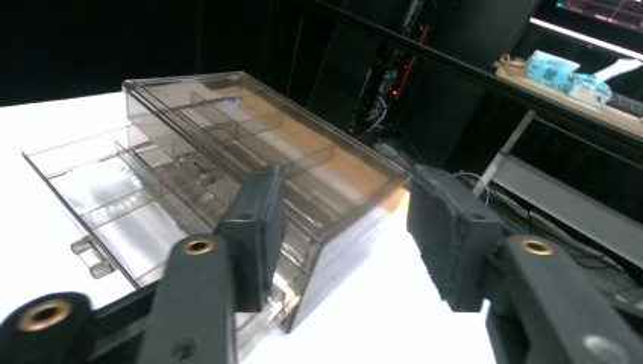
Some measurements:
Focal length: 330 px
Depth estimate for the spot at x=425, y=55, please.
a. 40 in
b. 132 in
c. 72 in
a
The spot at x=263, y=72 and the spot at x=146, y=260: which of them is farther from the lens?
a. the spot at x=263, y=72
b. the spot at x=146, y=260
a
Give me the depth of the spot at x=627, y=23.
a. 19 in
b. 29 in
c. 44 in
c
How far away from the viewer does the spot at x=366, y=261 sit?
a. 13 in
b. 6 in
a
From the camera's point of view, is the spot at x=492, y=52 more than 100 in away?
a. No
b. Yes
a
I'm wondering how far the spot at x=366, y=261 is from the spot at x=263, y=72.
a. 141 in
b. 50 in
c. 84 in
b
What's the z-distance of the spot at x=340, y=293 from the camera?
a. 3 in
b. 7 in
c. 5 in
d. 12 in
d
